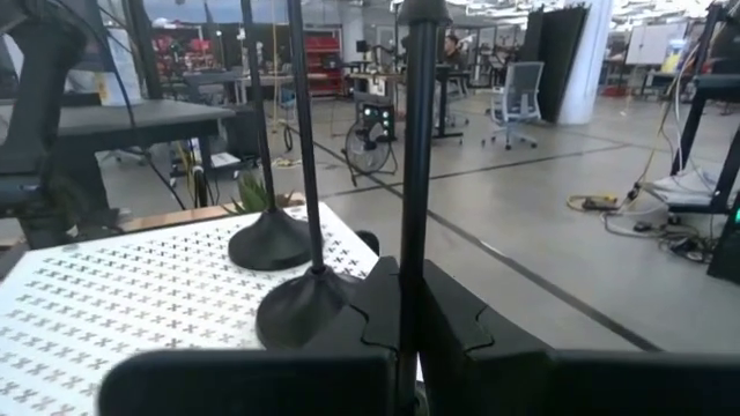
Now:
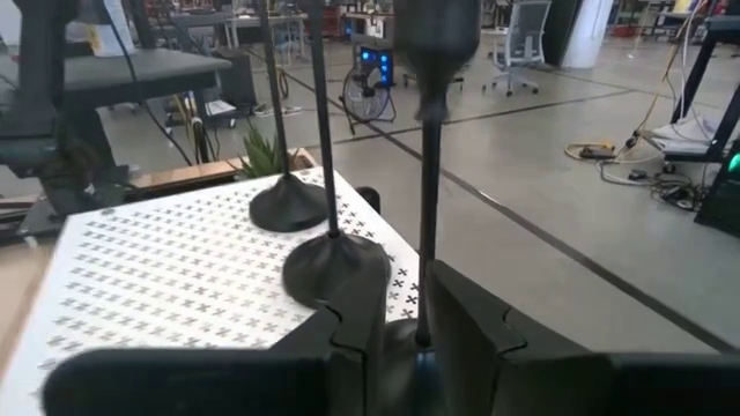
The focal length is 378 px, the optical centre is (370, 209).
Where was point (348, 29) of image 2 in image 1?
[351, 88]
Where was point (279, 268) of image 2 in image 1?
[254, 311]
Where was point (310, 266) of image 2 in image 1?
[289, 308]
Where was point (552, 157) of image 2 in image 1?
[554, 209]
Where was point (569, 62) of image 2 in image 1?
[564, 119]
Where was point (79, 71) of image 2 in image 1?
[79, 117]
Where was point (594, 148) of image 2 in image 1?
[597, 200]
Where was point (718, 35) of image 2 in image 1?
[707, 92]
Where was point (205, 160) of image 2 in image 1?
[202, 207]
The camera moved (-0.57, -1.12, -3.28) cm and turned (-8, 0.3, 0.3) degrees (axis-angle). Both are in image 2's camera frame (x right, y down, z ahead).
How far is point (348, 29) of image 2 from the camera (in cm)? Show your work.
Match in image 1: (351, 88)
Lens distortion: small
Without the rotation = (351, 88) rotated by (8, -0.3, -0.3) degrees = (347, 27)
Parallax in y = 27 − 29 = -2 px, too small to triangulate
Estimated depth ≈ 531.5 cm
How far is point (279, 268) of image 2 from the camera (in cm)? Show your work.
Match in image 1: (254, 311)
Lens distortion: small
Without the rotation = (254, 311) rotated by (8, -0.3, -0.3) degrees = (255, 257)
Parallax in x = 255 − 279 = -24 px
Pixels from centre = 255 − 370 = -115 px
Depth = (focal length × move right − pixels from centre × move ahead) ÷ parallax = (378 × (-0.57) − (-115) × (-3.28)) ÷ (-24) = (-215.46 − 377.2) ÷ (-24) = -592.66 ÷ (-24) = 24.7 cm
